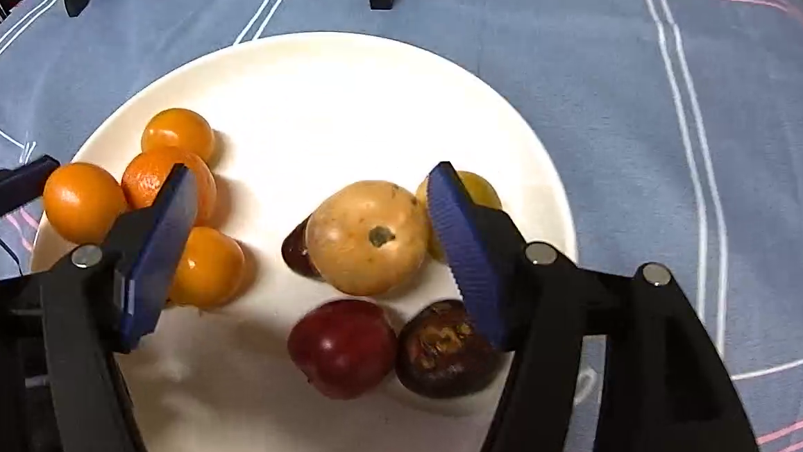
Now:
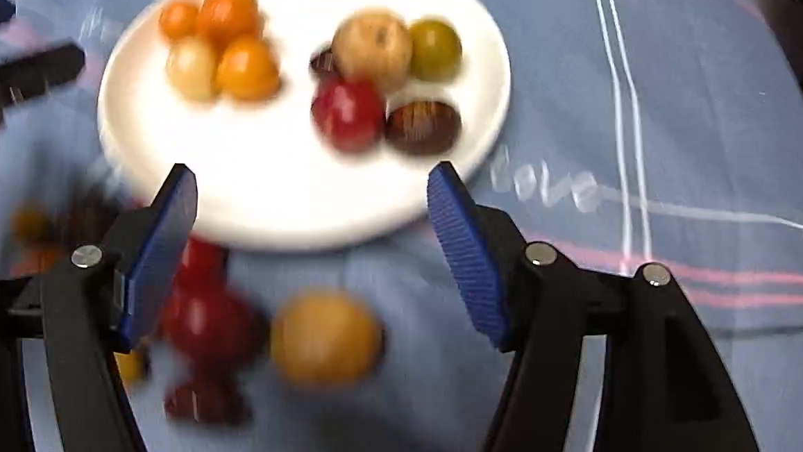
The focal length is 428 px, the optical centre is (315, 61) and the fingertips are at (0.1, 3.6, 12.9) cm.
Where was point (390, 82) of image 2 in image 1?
[400, 291]
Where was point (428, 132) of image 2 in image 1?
[456, 372]
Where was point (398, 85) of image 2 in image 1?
[410, 284]
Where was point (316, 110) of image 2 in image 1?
[295, 351]
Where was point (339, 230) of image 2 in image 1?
out of view
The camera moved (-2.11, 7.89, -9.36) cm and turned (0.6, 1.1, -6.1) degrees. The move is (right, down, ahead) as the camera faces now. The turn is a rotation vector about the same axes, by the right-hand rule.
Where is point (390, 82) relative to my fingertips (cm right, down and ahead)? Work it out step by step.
Same point in image 1: (400, 291)
Lens distortion: too large to triangulate
Depth: about 23.3 cm
Right of the camera = (x - centre x) * depth / focal length = (390 - 315) * 23.3 / 428 = 4.1 cm
Down from the camera = (y - centre y) * depth / focal length = (82 - 61) * 23.3 / 428 = 1.1 cm
From the fingertips = (right, down, depth) - fingertips = (4.1, 1.1, 23.3) - (0.1, 3.6, 12.9) = (4.0, -2.5, 10.4) cm
If I closed now, would that point be between the fingertips? no
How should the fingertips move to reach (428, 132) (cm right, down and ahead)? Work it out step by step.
Same point in image 1: (456, 372)
Lens distortion: too large to triangulate
Depth: about 20.7 cm
Right of the camera: about 5.7 cm
Down from the camera: about 3.6 cm
From the fingertips = (right, down, depth) - fingertips = (5.7, 3.6, 20.7) - (0.1, 3.6, 12.9) = (5.6, 0.0, 7.8) cm
If I closed now, would that point be between the fingertips? no
